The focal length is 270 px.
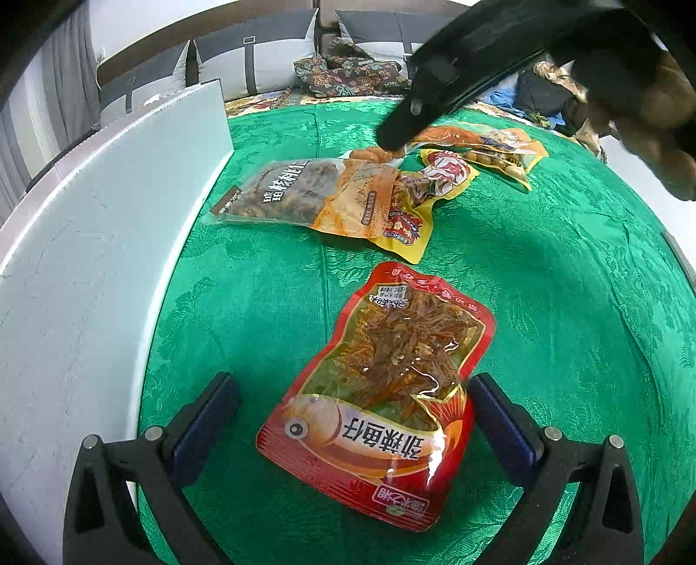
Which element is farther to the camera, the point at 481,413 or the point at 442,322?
the point at 442,322

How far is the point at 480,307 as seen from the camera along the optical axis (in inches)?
5.37

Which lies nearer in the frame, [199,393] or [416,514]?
[416,514]

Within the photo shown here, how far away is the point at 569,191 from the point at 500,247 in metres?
0.213

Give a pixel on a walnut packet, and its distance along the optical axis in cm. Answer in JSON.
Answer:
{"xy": [305, 191], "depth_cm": 16.5}

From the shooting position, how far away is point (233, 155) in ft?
0.864

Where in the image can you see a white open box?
(87,261)

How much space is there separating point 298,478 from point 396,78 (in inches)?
40.36

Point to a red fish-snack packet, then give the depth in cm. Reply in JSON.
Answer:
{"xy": [379, 400], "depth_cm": 10.3}

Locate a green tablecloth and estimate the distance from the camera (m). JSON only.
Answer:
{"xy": [566, 304], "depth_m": 0.138}

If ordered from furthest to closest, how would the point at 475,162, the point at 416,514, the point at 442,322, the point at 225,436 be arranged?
the point at 475,162 > the point at 442,322 > the point at 225,436 > the point at 416,514

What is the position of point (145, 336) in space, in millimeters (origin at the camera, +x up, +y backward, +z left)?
(-21, -118, 115)

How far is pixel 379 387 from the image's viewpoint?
0.107 metres

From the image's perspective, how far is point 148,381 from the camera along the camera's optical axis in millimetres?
109

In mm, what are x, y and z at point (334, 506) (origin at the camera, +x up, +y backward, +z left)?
(-81, -82, 7)

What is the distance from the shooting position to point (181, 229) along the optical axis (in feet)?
0.546

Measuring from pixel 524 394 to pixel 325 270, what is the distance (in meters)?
0.126

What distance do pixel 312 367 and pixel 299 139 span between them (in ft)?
0.912

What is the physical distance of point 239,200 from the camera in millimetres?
182

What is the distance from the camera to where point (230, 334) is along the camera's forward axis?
0.421 ft

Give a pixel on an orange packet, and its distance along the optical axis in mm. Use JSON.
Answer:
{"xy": [357, 200], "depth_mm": 156}

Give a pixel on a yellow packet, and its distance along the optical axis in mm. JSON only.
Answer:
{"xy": [405, 217], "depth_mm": 159}

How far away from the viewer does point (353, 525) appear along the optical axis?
77 millimetres
